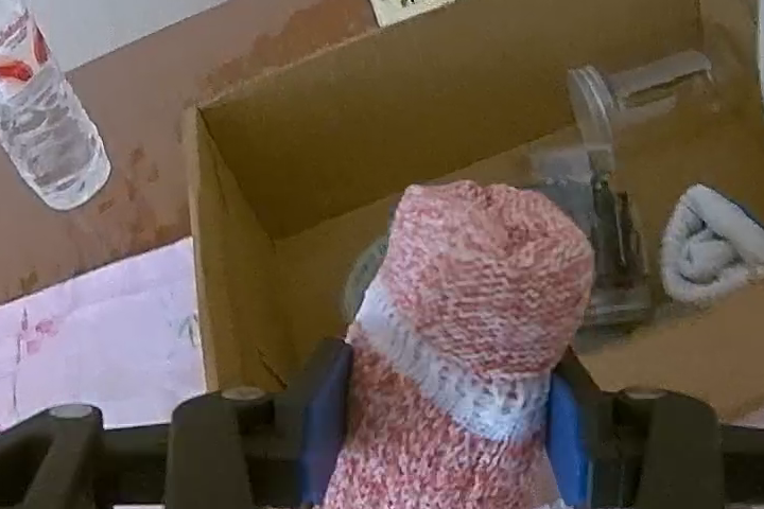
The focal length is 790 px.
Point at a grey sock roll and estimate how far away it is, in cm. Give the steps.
Location: (722, 245)
Opposite edges: (676, 301), (748, 214)
Span in pixels = sqrt((748 - 676)^2 + (301 - 214)^2) = 113 px
Physical span ≈ 4.8 cm
Depth = focal length * physical span / span in pixels = 790 * 4.8 / 113 = 33.6 cm
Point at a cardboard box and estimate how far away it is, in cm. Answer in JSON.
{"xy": [456, 105], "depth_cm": 43.3}
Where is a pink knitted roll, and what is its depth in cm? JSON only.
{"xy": [467, 381], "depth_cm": 12.9}
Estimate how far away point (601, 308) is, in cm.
31.2
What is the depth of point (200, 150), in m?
0.362
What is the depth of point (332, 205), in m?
0.451
